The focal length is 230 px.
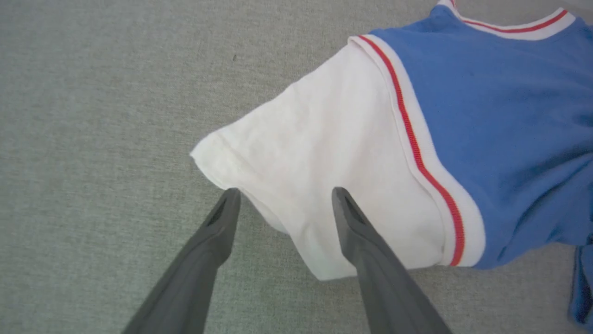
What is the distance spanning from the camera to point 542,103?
5.96 inches

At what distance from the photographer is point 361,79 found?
0.145m

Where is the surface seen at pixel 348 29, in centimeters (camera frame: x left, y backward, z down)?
(-4.0, -16.7, -9.8)

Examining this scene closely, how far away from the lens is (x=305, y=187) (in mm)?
118

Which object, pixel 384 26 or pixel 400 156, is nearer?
pixel 400 156

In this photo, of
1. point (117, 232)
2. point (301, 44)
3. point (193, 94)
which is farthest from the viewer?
point (301, 44)

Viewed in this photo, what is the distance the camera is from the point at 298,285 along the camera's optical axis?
114 mm

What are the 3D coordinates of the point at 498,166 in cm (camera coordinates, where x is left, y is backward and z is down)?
(-12.1, -13.1, 0.2)

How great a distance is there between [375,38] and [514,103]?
0.106 meters

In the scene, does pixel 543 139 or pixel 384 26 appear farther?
pixel 384 26

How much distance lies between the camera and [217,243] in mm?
75

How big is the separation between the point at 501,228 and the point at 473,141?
0.173ft

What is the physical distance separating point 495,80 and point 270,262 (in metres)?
0.192

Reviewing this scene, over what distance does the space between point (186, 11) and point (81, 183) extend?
13.0 centimetres

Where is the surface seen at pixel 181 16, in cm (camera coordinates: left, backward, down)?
(7.9, -15.6, -10.2)

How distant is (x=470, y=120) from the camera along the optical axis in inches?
5.64

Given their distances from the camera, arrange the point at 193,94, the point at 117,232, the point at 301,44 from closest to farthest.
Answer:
the point at 117,232
the point at 193,94
the point at 301,44

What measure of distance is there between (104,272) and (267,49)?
15.5cm

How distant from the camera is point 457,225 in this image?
11.5 centimetres

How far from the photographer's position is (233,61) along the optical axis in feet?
0.479

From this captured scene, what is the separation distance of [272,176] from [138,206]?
70 mm

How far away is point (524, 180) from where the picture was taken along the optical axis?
5.14 inches
